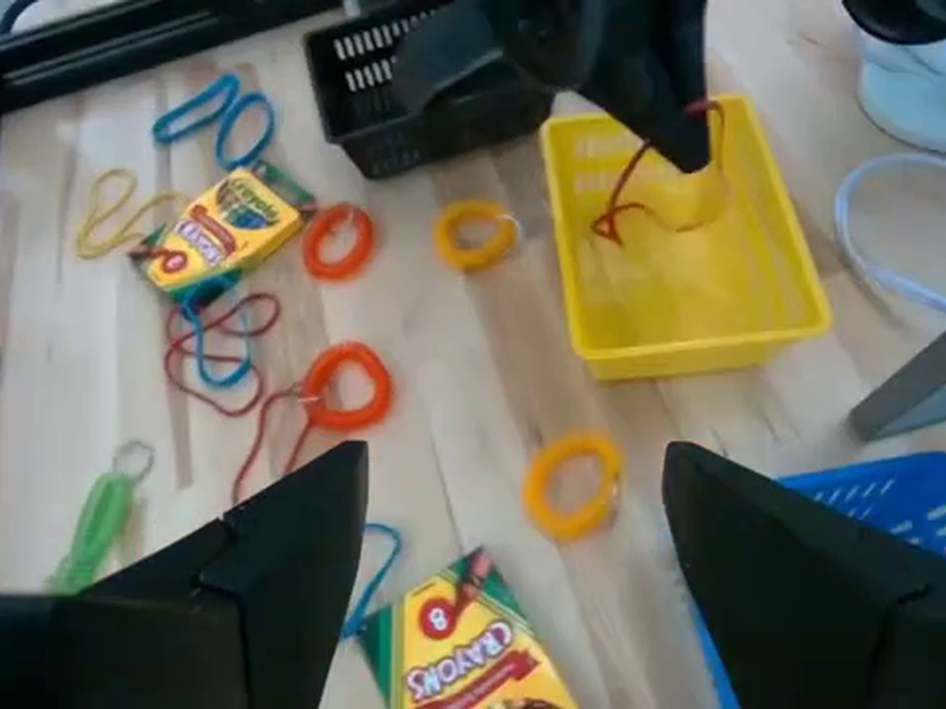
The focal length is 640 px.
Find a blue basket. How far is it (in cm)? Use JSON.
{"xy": [909, 493], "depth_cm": 25.7}
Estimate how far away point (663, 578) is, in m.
0.296
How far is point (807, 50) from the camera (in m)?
0.436
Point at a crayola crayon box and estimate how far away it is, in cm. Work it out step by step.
Pixel: (239, 223)
Endpoints: (158, 286), (292, 180)
Span in the image = √((292 − 158)² + (286 − 180)²) = 171 px
True span ≈ 11.4 cm
Distance from the camera = focal length × true span ÷ span in the image = 640 × 11.4 ÷ 171 = 42.7 cm
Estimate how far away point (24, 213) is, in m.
0.477
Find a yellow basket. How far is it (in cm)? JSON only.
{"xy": [688, 302], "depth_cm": 35.6}
